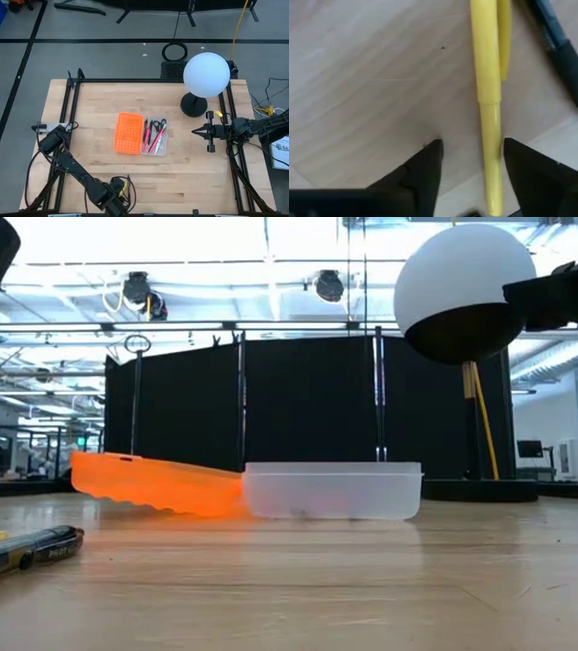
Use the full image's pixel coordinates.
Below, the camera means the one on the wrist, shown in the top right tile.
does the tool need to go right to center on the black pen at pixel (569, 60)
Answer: Yes
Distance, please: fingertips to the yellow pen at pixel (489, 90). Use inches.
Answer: Around 1.6 in to the yellow pen at pixel (489, 90).
